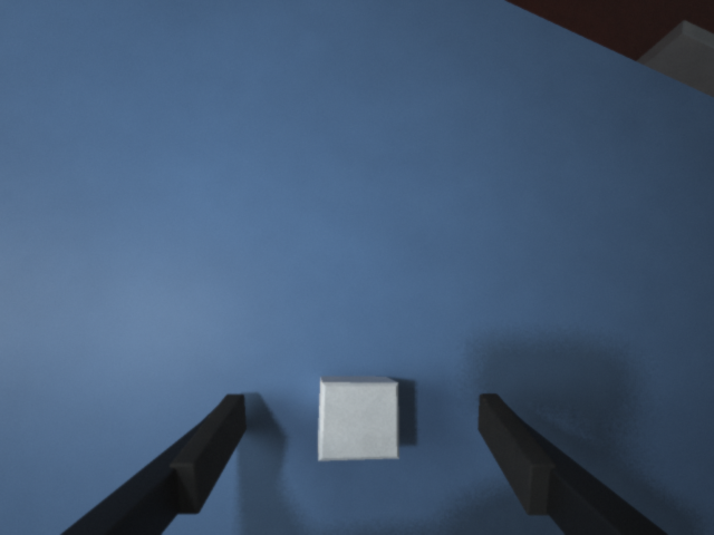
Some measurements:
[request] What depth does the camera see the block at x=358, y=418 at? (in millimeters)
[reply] 111
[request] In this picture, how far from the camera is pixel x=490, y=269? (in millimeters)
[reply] 159
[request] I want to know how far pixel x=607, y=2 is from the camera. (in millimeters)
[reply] 1601
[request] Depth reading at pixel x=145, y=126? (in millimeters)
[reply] 151
